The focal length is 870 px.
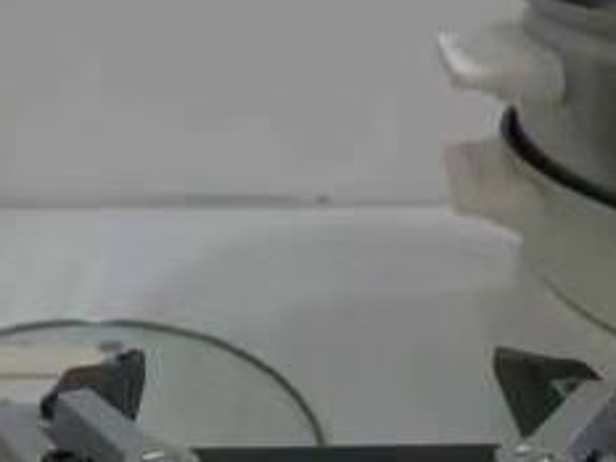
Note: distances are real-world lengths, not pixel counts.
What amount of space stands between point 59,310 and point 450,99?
34.3 cm

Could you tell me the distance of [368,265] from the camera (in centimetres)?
62.3

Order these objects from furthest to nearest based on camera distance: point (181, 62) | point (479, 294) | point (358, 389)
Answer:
1. point (181, 62)
2. point (479, 294)
3. point (358, 389)

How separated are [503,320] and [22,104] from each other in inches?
16.31

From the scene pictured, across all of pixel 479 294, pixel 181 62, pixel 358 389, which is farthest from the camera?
pixel 181 62

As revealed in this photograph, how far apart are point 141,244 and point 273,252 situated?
0.334ft

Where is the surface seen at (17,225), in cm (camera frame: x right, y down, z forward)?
(-23.3, -0.4, 68.9)

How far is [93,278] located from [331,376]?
0.659ft

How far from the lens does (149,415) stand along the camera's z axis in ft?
1.52

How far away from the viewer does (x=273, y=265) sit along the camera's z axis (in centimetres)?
62.4

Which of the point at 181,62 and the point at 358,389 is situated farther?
the point at 181,62

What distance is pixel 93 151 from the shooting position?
711mm

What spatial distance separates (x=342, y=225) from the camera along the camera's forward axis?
68.6 cm

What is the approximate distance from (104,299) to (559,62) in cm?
35.0

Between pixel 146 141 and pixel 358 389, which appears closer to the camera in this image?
pixel 358 389

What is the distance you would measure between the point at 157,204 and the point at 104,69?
4.75 inches

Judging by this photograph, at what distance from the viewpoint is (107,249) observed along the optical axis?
0.65 metres

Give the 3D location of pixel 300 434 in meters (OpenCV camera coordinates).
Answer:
(-0.005, 0.101, 0.446)

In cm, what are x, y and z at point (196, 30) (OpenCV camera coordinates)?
(-8.8, -15.8, 67.2)

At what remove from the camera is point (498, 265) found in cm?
62.2

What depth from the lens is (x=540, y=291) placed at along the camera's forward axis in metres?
0.39

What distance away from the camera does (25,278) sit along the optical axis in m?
0.60
